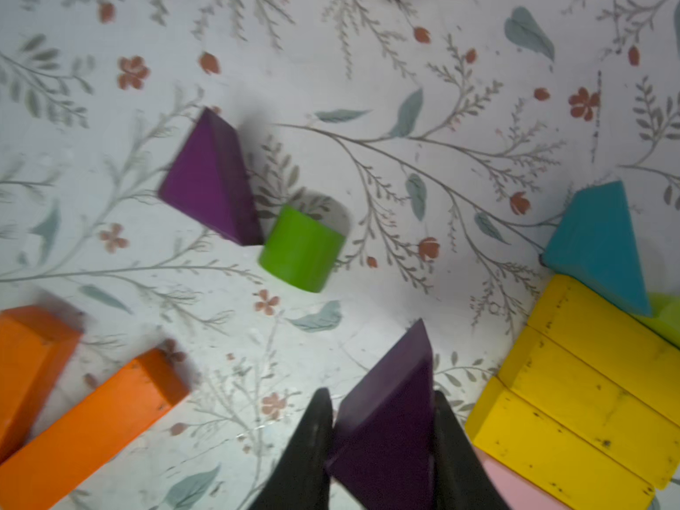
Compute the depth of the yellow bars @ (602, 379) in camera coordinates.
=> 14.3 centimeters from the camera.
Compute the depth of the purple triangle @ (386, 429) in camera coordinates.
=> 7.8 centimeters from the camera.
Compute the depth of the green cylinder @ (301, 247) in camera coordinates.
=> 13.6 centimeters from the camera.
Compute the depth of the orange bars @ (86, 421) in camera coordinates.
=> 13.8 centimeters from the camera.
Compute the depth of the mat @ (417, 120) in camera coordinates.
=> 15.5 centimeters from the camera.
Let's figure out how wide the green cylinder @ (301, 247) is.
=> Just about 3.3 centimeters.
